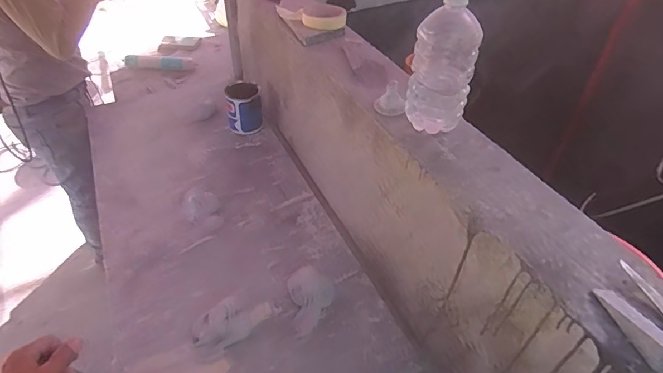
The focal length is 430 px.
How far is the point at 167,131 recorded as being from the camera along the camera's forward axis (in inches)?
46.95

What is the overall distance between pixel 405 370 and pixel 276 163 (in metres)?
0.590

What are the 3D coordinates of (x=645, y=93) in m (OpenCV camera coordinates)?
(1.151, -0.344, 1.652)

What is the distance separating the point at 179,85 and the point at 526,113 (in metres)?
1.510

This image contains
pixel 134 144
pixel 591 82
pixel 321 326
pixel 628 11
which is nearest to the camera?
pixel 321 326

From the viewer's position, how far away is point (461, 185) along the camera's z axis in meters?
0.610

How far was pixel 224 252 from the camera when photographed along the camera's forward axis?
0.911 m

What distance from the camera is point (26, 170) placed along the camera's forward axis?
84.93 inches

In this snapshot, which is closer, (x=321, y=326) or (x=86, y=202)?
(x=321, y=326)

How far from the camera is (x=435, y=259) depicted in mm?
690

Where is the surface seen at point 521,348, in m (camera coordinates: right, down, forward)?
(0.236, 0.203, 0.567)

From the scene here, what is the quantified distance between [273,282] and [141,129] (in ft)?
2.168

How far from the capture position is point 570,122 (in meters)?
1.883

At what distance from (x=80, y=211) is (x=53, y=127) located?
15.16 inches

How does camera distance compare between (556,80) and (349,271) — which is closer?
(349,271)

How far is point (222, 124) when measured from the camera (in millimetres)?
1220

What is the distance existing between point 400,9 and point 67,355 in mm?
1299

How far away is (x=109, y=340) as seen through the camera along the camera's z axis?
0.746 m

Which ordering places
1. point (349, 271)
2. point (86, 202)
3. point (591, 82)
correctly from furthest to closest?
point (591, 82) > point (86, 202) > point (349, 271)

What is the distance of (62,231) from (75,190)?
88.8 cm

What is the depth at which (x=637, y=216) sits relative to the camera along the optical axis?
1.647 meters

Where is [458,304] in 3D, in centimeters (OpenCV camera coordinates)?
(19.0, 17.8, 66.9)

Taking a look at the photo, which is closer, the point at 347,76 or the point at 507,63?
the point at 347,76
